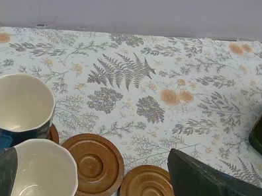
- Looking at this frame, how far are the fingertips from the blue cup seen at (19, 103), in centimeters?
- From the fingertips, the distance to the blue cup seen at (19, 103) comes to 20.9 centimeters.
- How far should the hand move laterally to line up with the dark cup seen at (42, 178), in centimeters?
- The horizontal offset in the image from the tool tip to the dark cup seen at (42, 178) is 5.7 centimeters to the left.
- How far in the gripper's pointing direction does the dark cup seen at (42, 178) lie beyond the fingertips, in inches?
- Looking down the gripper's axis, the fingertips are behind the dark cup seen at (42, 178) by 2.1 inches.
